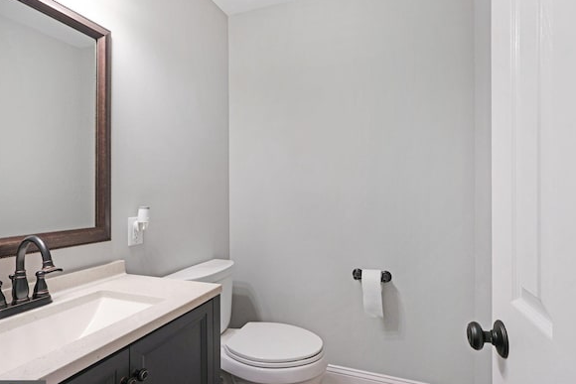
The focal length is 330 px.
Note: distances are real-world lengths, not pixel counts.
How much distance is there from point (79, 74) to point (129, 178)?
45cm

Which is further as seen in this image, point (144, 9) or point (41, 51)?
point (144, 9)

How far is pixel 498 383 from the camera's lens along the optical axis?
68cm

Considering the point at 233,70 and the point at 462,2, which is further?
the point at 233,70

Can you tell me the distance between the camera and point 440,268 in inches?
71.4

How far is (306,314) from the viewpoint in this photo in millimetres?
2088

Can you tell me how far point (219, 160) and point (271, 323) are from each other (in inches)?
42.0

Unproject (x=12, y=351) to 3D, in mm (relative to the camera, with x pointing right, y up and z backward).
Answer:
(-701, -407, -860)

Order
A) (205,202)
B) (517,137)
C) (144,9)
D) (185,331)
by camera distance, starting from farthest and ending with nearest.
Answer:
(205,202), (144,9), (185,331), (517,137)

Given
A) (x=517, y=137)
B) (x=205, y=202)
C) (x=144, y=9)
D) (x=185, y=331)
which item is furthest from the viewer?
(x=205, y=202)

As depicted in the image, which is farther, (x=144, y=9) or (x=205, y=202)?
(x=205, y=202)

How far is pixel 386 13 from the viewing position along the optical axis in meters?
1.90

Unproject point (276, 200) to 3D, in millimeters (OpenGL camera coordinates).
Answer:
(-73, -58, -2160)

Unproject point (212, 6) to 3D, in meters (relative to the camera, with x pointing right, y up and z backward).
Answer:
(-0.48, 1.18, -2.11)

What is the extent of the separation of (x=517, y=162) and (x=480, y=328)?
13.0 inches

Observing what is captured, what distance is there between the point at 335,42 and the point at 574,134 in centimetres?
183

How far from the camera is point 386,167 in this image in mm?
1911

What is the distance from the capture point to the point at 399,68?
1.88 metres

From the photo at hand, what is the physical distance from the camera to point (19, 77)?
1125 mm

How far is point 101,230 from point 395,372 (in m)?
1.71

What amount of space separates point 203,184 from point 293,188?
558 mm

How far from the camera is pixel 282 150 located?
214cm

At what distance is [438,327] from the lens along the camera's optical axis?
1.81 meters
